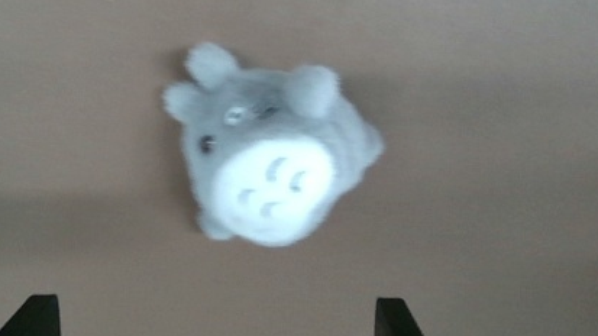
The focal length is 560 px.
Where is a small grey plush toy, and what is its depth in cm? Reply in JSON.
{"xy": [278, 145], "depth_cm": 24.3}
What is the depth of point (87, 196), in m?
0.307
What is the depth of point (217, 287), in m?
0.330
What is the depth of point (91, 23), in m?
0.291
